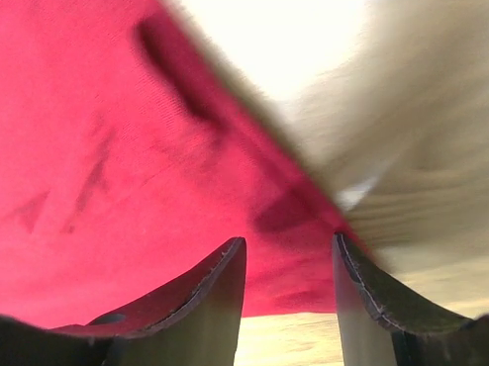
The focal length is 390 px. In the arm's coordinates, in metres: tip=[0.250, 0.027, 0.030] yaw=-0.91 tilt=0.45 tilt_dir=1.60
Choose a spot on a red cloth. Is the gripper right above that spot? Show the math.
Red cloth: at (126, 165)
Where the gripper would land: (297, 231)
Gap right in the picture ≈ -0.074 m
Gap up in the picture ≈ 0.018 m
Picture right, in the arm's axes = (cos(yaw), sin(yaw)) = (cos(-0.91), sin(-0.91)) = (0.614, -0.790)
Picture up, in the arm's axes = (-sin(yaw), cos(yaw)) = (0.790, 0.614)
Move = gap right × picture right + gap up × picture up = -0.074 × (0.614, -0.790) + 0.018 × (0.790, 0.614) = (-0.031, 0.070) m
Goal = tip + move = (0.250, 0.027) + (-0.031, 0.070) = (0.219, 0.097) m
Length of the move = √((-0.031)² + 0.070²) = 0.077 m
Lined up (within 0.02 m)? 0.077 ≥ 0.02, so no
